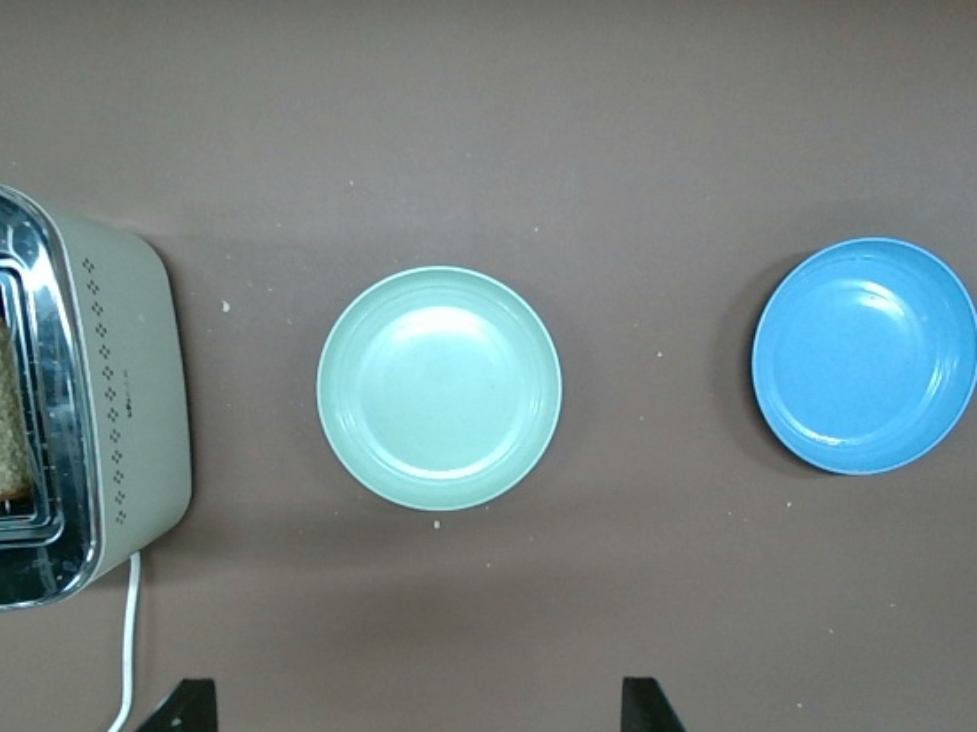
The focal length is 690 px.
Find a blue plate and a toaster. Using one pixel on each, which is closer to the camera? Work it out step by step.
Blue plate: at (867, 337), depth ≈ 58.6 cm
Toaster: at (78, 288), depth ≈ 40.2 cm
Depths: 40.2 < 58.6
Closer: toaster
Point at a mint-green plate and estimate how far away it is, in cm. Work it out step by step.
Location: (437, 373)
Opposite edges: (318, 389), (561, 389)
Span in pixels = 561 − 318 = 243 px
Real span ≈ 19.8 cm
Depth = focal length × real span / span in pixels = 690 × 19.8 / 243 = 56.2 cm
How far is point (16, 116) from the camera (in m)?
0.540
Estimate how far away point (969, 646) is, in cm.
63.4
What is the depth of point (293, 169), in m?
0.555
